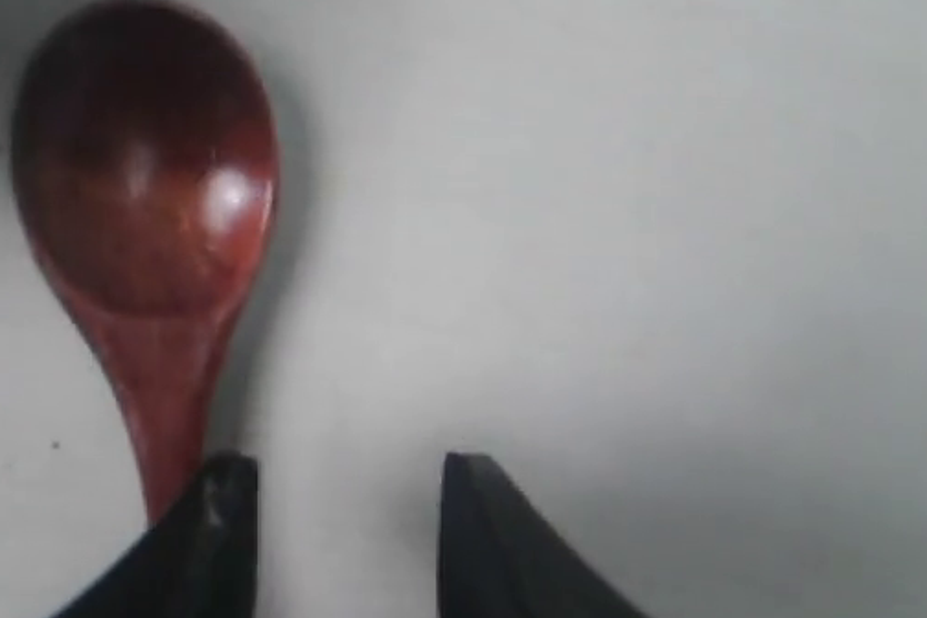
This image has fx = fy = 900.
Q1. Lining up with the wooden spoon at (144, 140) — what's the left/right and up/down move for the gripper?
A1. 1.3in left, then 1.7in up

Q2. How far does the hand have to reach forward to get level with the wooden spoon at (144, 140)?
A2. 1.4in

